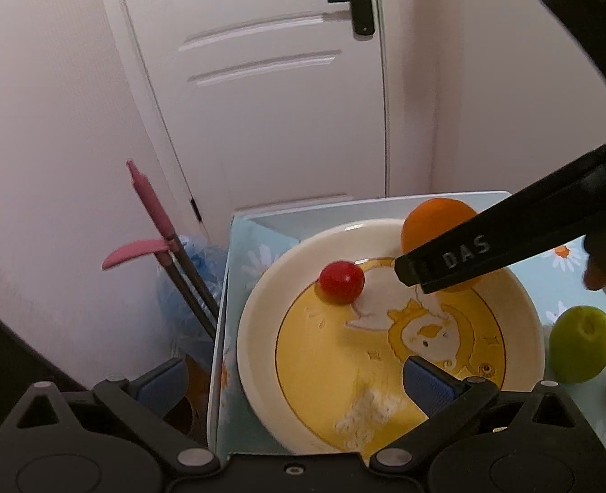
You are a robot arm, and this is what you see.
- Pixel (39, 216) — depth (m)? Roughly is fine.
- about 0.54 m
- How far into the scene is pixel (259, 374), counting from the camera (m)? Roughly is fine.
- about 0.19 m
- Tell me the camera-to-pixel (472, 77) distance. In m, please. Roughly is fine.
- about 0.77 m
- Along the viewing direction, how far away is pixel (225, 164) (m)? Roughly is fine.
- about 1.20 m
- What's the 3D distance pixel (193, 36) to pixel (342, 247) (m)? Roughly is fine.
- about 0.98 m
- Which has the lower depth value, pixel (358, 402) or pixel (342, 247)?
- pixel (358, 402)
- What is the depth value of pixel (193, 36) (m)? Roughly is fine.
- about 0.88 m
